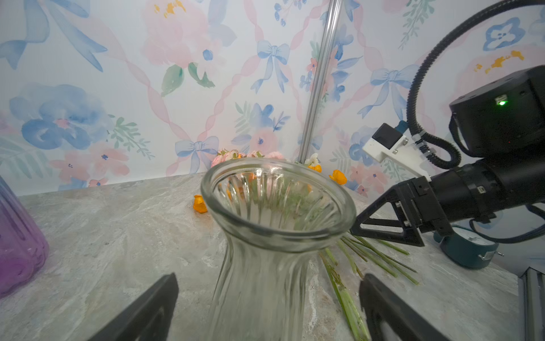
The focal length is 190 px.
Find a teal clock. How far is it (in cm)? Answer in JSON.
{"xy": [466, 247], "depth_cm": 40.4}
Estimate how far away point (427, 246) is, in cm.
45.3
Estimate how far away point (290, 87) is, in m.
0.760
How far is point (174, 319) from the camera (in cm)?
24.4
